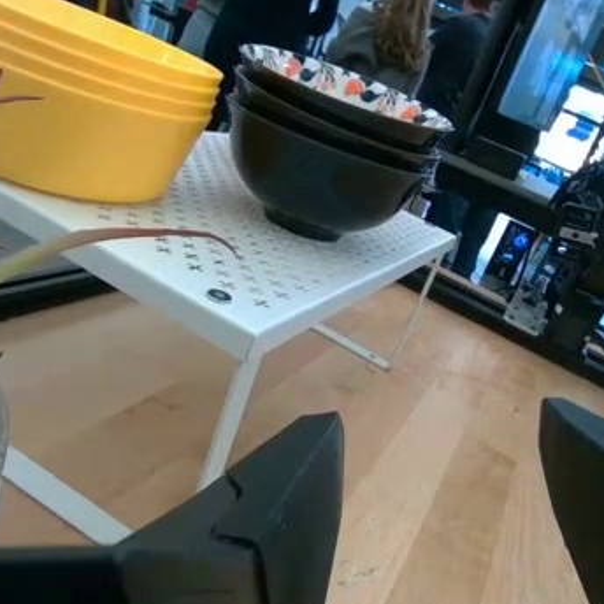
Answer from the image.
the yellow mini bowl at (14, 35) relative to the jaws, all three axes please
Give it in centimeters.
13.3 left / 8.0 up / 11.1 forward
